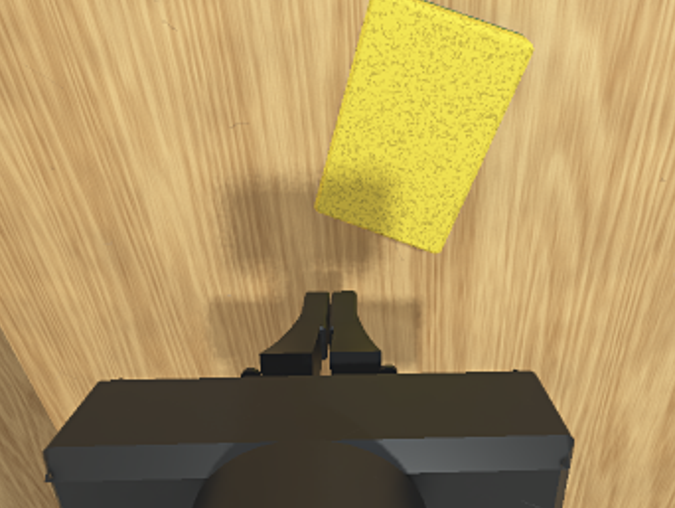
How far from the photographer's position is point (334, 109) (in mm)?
217

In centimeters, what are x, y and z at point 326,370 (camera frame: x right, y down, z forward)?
(-0.6, 7.6, 31.0)

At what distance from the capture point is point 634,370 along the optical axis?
0.829ft

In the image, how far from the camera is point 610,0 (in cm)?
16.8

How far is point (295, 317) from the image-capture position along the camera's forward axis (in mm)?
292

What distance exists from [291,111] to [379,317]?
129mm

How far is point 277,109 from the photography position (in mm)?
224

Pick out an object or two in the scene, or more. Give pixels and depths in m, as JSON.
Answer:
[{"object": "sponge", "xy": [417, 117], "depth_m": 0.179}]

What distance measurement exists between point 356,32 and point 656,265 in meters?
0.182

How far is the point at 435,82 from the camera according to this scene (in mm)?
171

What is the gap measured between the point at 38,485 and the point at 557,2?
0.796 m

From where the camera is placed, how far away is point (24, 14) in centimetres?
23.0

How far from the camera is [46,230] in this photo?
303 millimetres

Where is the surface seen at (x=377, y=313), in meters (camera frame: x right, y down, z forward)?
(0.025, 0.034, 0.275)
